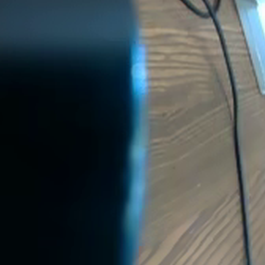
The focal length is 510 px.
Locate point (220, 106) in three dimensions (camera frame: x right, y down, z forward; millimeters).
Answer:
(84, -26, 535)

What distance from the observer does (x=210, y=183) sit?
0.48 metres

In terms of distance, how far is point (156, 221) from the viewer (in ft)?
1.29

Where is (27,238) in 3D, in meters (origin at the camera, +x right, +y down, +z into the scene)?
(-0.010, 0.010, 0.049)

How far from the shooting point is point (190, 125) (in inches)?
18.52

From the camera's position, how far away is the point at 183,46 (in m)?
0.49

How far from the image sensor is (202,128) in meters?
0.49

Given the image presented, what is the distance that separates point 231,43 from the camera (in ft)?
1.96

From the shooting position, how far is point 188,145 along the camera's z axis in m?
0.46

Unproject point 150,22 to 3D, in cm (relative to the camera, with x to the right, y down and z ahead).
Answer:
(1.4, -9.4, 44.9)

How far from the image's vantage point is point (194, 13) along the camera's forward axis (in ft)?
1.73

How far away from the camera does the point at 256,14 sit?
2.061ft
